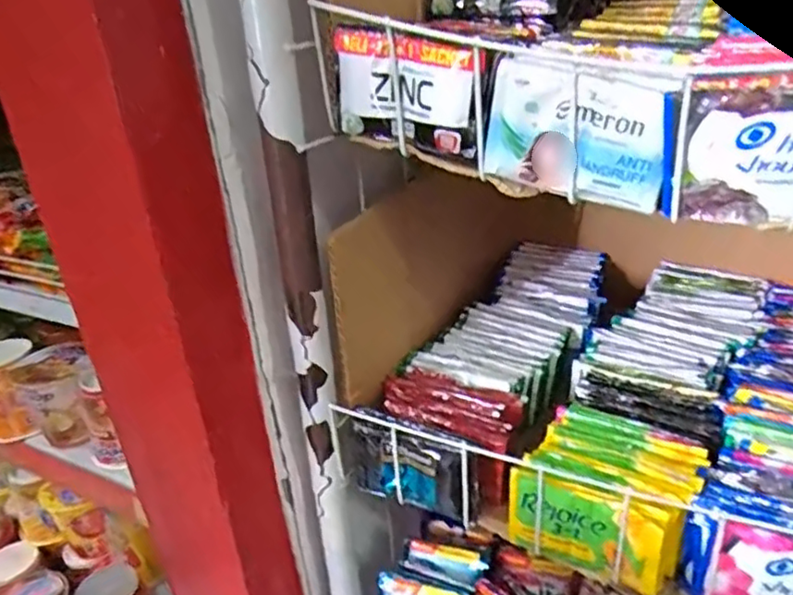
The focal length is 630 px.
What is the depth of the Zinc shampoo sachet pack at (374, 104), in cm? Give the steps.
Edge pixels: (335, 27), (474, 175)
True span ≈ 11.3 cm
Span in pixels = √((474 − 335)² + (175 − 27)²) = 203 px
Distance from the camera = focal length × true span / span in pixels = 630 × 11.3 / 203 = 35.1 cm
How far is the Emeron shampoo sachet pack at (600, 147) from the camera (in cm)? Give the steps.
Edge pixels: (488, 115), (673, 155)
True span ≈ 9.4 cm
Span in pixels = √((673 − 488)² + (155 − 115)²) = 189 px
Distance from the camera = focal length × true span / span in pixels = 630 × 9.4 / 189 = 31.3 cm
